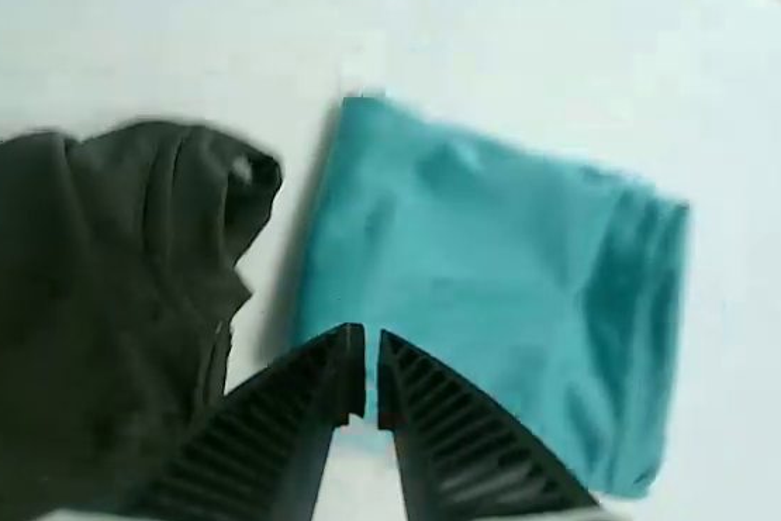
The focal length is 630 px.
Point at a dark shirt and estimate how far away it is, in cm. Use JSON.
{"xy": [78, 311], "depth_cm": 21.7}
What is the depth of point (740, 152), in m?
0.356
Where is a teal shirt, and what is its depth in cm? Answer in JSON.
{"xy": [498, 269], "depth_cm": 26.7}
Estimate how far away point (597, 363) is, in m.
0.260
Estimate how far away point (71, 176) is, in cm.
22.4
